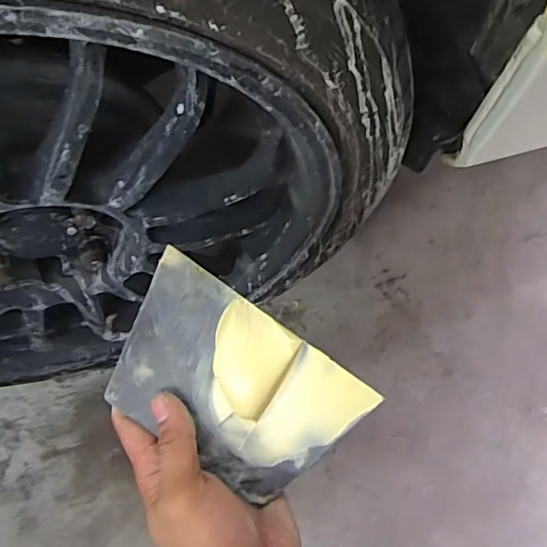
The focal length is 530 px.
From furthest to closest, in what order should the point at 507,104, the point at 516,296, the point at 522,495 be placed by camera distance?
the point at 516,296 > the point at 522,495 > the point at 507,104

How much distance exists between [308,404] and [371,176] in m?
0.201

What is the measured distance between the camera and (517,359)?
2.296 feet

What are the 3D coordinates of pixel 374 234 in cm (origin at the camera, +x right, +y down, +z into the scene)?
(14.6, -5.7, 76.8)

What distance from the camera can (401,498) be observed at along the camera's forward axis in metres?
0.639

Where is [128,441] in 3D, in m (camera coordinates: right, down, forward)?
(-0.085, 0.099, 0.313)

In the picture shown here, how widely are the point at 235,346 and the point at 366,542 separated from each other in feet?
1.453

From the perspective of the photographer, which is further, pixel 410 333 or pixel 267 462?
pixel 410 333

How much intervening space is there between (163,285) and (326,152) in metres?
0.147

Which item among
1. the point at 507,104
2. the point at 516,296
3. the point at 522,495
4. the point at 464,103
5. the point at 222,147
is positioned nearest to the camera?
the point at 507,104

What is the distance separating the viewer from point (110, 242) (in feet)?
1.529

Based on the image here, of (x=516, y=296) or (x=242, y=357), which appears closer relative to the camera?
(x=242, y=357)

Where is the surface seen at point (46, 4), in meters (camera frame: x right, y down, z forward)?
(-0.089, -0.106, 0.208)

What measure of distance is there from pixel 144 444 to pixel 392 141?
0.874 feet

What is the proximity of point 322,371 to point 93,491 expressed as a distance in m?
0.463

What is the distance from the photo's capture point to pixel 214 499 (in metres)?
0.272

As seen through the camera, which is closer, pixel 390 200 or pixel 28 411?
pixel 28 411

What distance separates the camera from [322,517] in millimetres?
629

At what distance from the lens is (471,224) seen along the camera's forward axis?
78.1cm

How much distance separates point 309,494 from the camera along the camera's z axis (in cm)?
63.7

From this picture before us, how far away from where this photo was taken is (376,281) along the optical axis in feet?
2.428

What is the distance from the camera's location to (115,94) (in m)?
0.380

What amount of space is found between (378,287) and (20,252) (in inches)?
18.28
